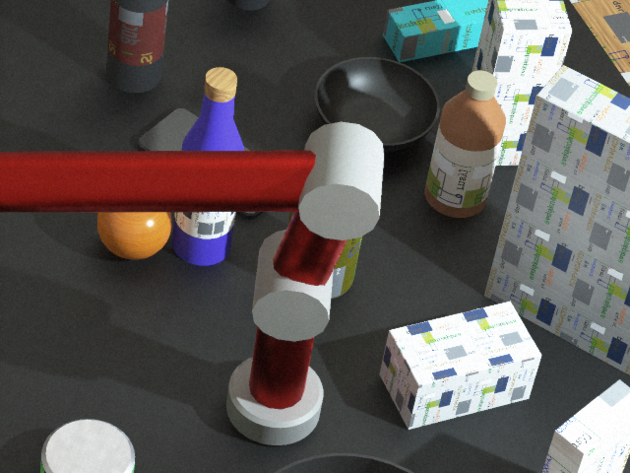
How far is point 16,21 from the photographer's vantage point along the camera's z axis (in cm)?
248.6

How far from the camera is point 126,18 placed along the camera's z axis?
2.356 m

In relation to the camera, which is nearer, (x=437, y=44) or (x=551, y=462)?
(x=551, y=462)

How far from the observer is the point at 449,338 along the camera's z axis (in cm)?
215.8

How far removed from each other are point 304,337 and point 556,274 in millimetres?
315

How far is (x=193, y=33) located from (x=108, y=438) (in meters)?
0.596

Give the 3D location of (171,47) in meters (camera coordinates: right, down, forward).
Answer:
(-0.157, -0.207, 2.486)

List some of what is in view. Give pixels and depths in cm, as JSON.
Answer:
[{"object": "bowl", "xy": [379, 100], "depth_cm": 246.2}, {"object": "bottle", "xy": [466, 149], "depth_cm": 228.9}]

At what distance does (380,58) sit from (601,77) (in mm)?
262

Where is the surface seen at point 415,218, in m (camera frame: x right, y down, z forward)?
(0.105, -0.019, 2.355)

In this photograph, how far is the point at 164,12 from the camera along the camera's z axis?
7.775 ft

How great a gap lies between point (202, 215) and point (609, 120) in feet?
1.368

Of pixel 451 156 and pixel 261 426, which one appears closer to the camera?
pixel 261 426

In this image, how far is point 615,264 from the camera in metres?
2.161

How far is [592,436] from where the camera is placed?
1968mm

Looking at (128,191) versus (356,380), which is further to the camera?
(356,380)

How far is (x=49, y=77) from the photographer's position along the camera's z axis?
2.432 m

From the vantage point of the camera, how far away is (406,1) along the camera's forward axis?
101.72 inches
